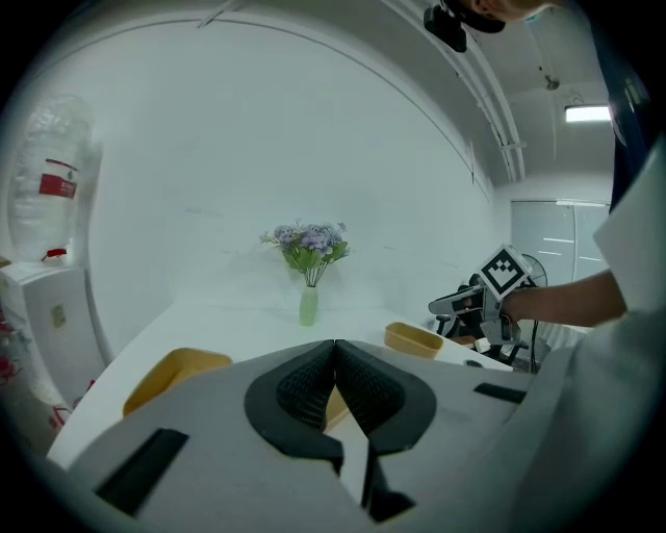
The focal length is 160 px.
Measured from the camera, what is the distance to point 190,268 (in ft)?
1.34

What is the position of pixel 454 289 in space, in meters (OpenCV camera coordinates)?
(1.146, 0.234, 1.270)

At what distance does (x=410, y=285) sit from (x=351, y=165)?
2.447 feet

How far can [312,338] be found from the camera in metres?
0.41

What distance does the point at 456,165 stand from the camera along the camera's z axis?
43.36 inches

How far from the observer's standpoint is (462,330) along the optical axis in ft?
3.63

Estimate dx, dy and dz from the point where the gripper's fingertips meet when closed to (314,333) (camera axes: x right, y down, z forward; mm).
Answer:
(-63, 151, 336)

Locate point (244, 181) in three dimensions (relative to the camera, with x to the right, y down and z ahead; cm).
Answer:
(-29.5, -27.7, 44.5)

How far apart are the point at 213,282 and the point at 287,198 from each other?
383 millimetres

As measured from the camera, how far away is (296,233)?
38.9cm

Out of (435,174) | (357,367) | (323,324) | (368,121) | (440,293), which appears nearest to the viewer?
(357,367)

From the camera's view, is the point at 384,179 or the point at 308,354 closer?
the point at 308,354

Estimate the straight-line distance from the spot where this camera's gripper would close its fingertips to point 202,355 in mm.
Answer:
262

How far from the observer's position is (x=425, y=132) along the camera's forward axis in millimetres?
848

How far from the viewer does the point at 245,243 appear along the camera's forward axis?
479 mm

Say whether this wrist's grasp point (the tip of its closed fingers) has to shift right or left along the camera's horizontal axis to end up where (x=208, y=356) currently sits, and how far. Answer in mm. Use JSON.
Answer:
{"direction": "left", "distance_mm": 216}

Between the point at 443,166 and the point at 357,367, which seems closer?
the point at 357,367

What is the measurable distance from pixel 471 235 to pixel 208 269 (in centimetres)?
215.1

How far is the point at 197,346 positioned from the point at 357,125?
99.9cm

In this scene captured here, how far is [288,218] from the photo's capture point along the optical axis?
0.53 meters

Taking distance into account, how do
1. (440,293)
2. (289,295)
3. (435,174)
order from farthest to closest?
1. (440,293)
2. (435,174)
3. (289,295)

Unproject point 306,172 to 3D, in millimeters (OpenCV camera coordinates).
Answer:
(-100, -349, 535)

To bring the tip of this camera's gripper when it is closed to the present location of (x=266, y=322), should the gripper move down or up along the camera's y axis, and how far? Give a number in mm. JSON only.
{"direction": "down", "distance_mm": 123}

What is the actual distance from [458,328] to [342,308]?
1.23 m

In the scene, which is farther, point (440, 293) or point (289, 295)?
point (440, 293)

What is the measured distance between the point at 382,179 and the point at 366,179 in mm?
103

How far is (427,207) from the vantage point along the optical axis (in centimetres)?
89.7
